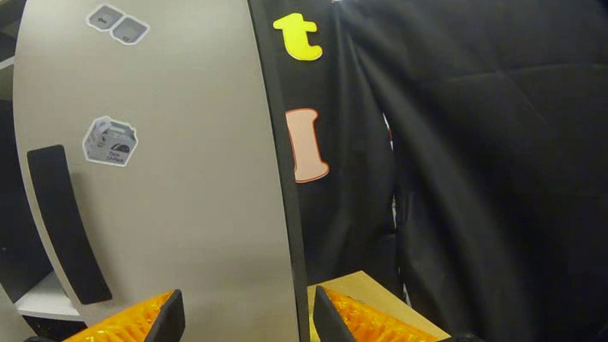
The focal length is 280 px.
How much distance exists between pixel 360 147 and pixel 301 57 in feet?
1.664

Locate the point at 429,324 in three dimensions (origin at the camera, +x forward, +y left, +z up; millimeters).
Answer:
(577, -367, -452)

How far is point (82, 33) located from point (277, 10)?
111.6 cm

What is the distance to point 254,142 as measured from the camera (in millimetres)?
271

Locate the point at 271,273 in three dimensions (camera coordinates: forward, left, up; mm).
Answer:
(295, 33, -135)

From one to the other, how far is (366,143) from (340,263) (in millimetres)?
622

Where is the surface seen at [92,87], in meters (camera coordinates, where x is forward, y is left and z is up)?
(0.180, 0.183, 0.089)

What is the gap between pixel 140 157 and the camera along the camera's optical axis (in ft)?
0.698

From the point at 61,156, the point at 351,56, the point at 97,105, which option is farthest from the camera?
the point at 351,56

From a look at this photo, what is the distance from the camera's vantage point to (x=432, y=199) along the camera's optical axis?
950mm

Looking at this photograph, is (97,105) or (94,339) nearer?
(94,339)

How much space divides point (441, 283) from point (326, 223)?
1.881ft

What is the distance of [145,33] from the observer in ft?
0.661

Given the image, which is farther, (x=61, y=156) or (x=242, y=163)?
(x=242, y=163)

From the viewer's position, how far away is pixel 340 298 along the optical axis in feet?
0.418

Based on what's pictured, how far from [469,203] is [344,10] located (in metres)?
1.121

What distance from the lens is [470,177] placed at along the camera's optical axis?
2.564ft

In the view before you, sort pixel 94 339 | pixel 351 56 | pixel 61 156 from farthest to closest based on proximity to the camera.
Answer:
pixel 351 56 → pixel 61 156 → pixel 94 339

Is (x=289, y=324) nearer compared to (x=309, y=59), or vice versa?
(x=289, y=324)

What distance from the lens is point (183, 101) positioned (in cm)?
23.1

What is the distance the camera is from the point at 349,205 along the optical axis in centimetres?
120.5

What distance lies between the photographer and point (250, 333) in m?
0.289
